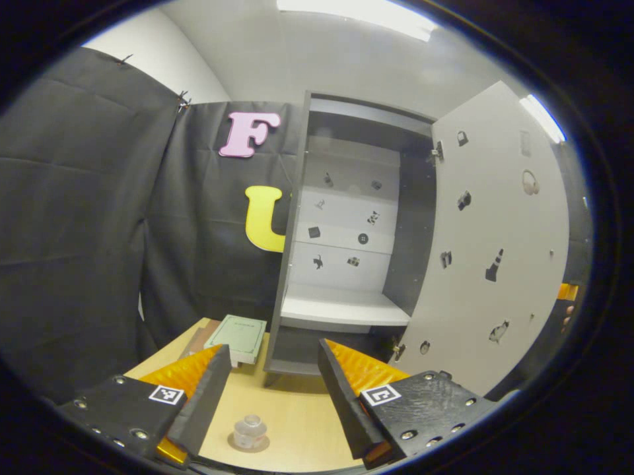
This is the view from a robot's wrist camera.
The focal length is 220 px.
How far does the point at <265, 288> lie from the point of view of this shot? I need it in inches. About 35.7 inches
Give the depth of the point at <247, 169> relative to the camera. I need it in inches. About 36.5 inches
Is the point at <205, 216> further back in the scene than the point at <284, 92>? No
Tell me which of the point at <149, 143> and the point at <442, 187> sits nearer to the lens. The point at <442, 187>
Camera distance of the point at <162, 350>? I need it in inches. About 20.6 inches
